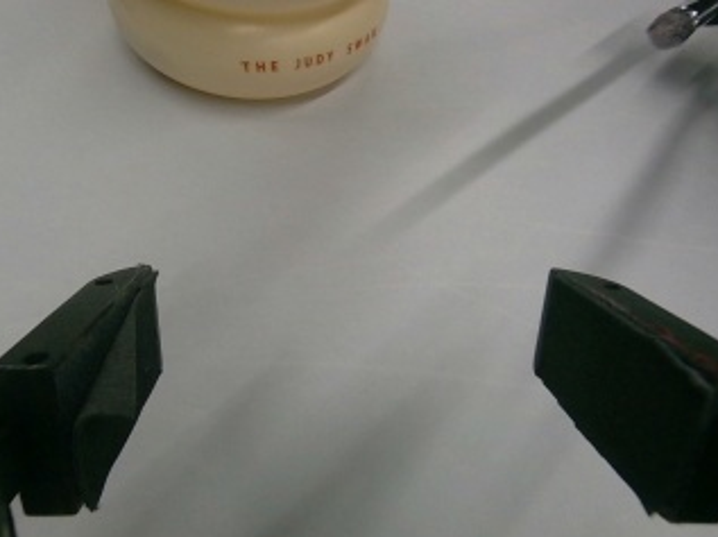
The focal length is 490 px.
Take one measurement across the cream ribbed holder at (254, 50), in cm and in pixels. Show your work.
True span ≈ 8.1 cm
Opposite edges: (137, 49), (370, 49)
Span in pixels = 370 − 137 = 233 px
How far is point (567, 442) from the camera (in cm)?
12.8
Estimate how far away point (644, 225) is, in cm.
16.8
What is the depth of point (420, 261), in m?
0.152
